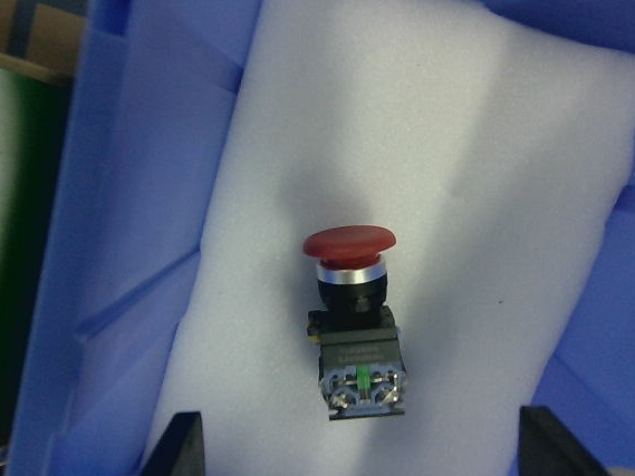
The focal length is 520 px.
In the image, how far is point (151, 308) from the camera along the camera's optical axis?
0.620 ft

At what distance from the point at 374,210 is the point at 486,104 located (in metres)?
0.067

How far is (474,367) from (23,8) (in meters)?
0.278

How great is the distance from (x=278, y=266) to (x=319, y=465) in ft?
0.335

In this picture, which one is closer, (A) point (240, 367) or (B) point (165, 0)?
(B) point (165, 0)

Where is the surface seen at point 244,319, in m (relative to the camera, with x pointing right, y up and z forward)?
(-0.034, -0.039, 0.246)

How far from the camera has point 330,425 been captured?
254 millimetres

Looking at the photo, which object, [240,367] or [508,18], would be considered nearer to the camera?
[508,18]

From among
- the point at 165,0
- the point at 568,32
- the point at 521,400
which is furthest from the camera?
the point at 521,400

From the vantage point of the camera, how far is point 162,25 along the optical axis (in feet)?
0.438

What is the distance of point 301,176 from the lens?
23.4cm

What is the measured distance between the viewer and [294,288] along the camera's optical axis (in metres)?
0.243

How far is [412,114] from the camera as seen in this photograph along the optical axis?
0.228m

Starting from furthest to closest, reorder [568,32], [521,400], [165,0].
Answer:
[521,400] > [568,32] > [165,0]

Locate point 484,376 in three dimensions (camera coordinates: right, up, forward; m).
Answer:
(0.079, -0.066, 0.247)

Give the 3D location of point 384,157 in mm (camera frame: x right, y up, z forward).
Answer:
(30, 36, 231)

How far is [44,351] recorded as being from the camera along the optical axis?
0.134 metres

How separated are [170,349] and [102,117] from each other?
149 mm

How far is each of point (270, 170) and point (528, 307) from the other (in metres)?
0.134

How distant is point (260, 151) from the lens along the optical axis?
232 millimetres

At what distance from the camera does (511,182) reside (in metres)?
0.231

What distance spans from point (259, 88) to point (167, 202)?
0.077 meters

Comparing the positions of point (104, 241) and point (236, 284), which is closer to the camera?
point (104, 241)
